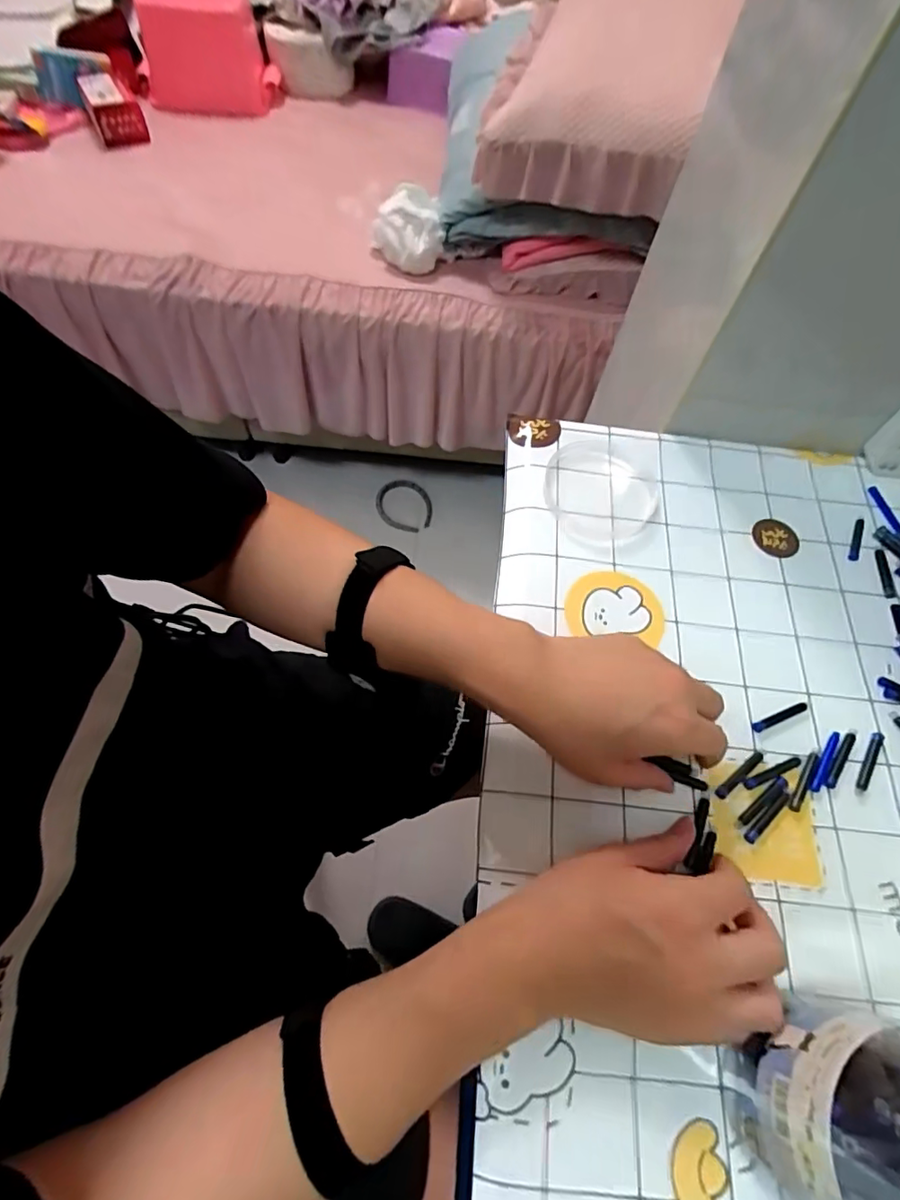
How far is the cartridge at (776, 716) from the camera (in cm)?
40.2
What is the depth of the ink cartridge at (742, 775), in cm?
38.0
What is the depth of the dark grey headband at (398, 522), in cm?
138.0
